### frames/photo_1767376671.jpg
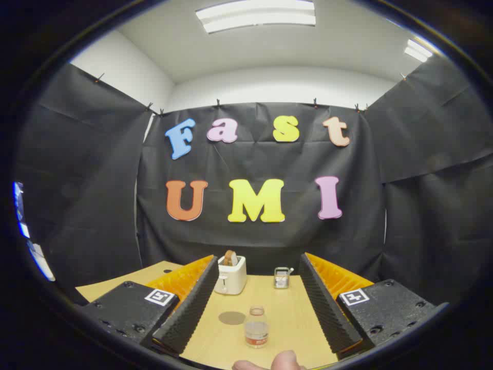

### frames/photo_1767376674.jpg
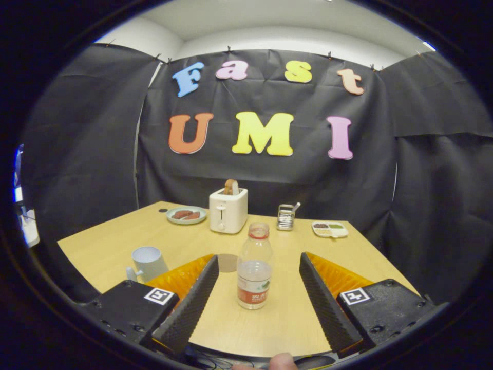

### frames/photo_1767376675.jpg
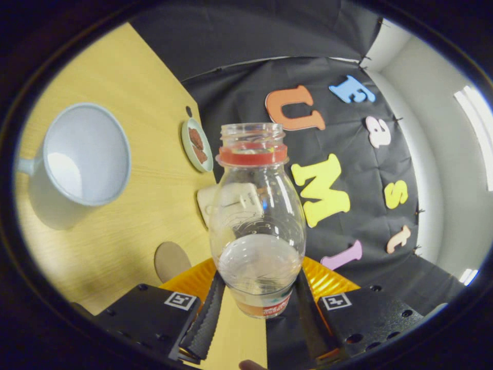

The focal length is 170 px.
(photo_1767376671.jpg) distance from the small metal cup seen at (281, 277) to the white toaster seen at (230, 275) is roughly 248 millimetres
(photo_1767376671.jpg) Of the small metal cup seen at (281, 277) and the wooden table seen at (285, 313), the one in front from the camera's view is the wooden table.
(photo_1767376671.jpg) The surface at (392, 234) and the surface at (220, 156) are 1339 millimetres apart.
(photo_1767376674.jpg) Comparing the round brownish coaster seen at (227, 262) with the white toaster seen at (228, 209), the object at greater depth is the white toaster.
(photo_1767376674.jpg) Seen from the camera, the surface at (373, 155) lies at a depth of 797 millimetres.
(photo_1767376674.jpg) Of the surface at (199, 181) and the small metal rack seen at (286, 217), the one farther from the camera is the surface at (199, 181).
